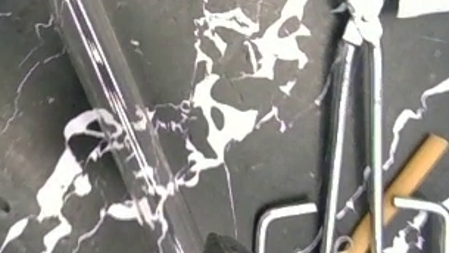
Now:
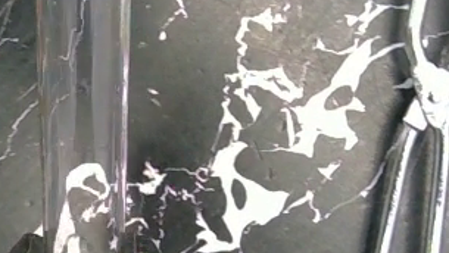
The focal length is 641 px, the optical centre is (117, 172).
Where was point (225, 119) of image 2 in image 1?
[199, 58]
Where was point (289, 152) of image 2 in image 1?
[254, 77]
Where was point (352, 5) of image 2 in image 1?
out of view
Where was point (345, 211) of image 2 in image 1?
[304, 118]
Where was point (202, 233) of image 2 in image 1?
[191, 154]
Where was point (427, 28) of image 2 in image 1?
out of view
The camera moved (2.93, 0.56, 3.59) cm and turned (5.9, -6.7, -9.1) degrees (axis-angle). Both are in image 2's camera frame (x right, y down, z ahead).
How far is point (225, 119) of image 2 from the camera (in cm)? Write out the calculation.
Same point in image 1: (199, 58)
Lens distortion: small
Corrected for the turn = (199, 58) rotated by (-5.9, 6.7, 9.1) degrees = (287, 144)
Shift in x = 287 - 225 = 62 px
Pixels from centre = 287 - 117 = 170 px
Depth = (focal length * move right - pixels from centre * move ahead) / shift = (641 * 2.93 - 170 * 3.59) / 62 = (1878.13 - 610.3) / 62 = 1267.83 / 62 = 20.4 cm
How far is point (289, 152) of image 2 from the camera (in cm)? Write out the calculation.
Same point in image 1: (254, 77)
Lens distortion: small
Corrected for the turn = (254, 77) rotated by (-5.9, 6.7, 9.1) degrees = (342, 171)
Shift in x = 342 - 289 = 53 px
Pixels from centre = 342 - 117 = 225 px
Depth = (focal length * move right - pixels from centre * move ahead) / shift = (641 * 2.93 - 225 * 3.59) / 53 = (1878.13 - 807.75) / 53 = 1070.38 / 53 = 20.2 cm
